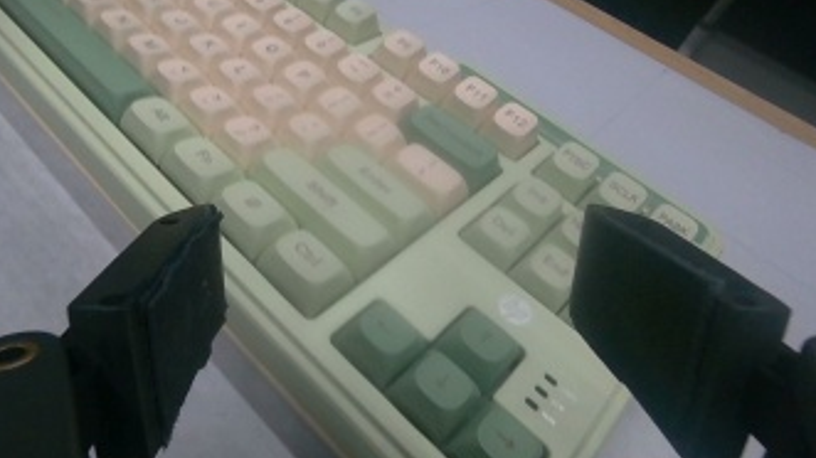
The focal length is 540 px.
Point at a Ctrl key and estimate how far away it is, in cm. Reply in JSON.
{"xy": [304, 269], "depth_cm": 14.3}
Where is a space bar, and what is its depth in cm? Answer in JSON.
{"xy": [87, 57], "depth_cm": 18.2}
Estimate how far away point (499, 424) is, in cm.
12.5
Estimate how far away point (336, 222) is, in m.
0.155
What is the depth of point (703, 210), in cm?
25.9
